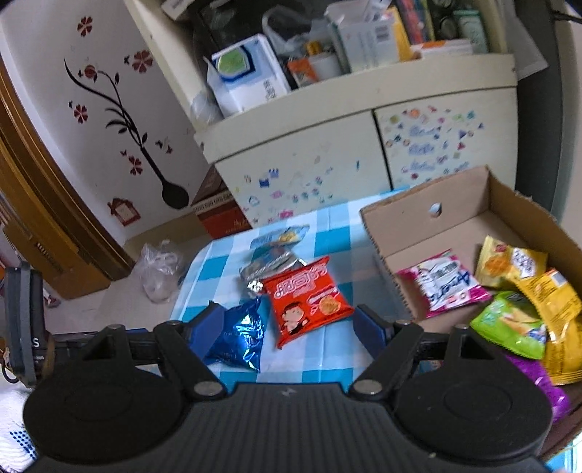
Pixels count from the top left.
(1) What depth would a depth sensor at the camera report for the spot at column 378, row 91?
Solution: 31.7 cm
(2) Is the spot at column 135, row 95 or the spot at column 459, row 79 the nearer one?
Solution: the spot at column 459, row 79
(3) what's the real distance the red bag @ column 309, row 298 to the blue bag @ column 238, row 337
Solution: 9.0 cm
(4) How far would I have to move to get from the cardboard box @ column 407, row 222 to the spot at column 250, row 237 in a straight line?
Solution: 28.6 cm
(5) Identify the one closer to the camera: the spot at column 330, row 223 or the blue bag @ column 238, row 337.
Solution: the blue bag @ column 238, row 337
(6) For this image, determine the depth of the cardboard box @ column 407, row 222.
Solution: 29.2 cm
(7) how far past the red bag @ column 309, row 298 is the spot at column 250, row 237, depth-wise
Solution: 19.4 cm
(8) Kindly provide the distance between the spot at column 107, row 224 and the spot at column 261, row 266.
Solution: 116.9 cm
